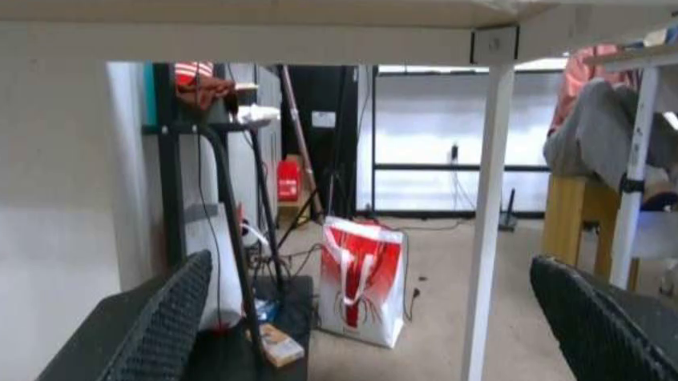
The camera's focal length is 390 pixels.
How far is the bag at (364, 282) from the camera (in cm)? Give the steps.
Actual size ~ 29.4 cm
Opposite edges: (321, 280), (403, 284)
Apparent size = sqrt((403 - 321)**2 + (284 - 280)**2) = 82 px
Distance from the camera = focal length * actual size / apparent size = 390 * 29.4 / 82 = 139.8 cm
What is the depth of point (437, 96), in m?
2.886
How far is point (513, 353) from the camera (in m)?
1.363
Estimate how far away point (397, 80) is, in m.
2.848
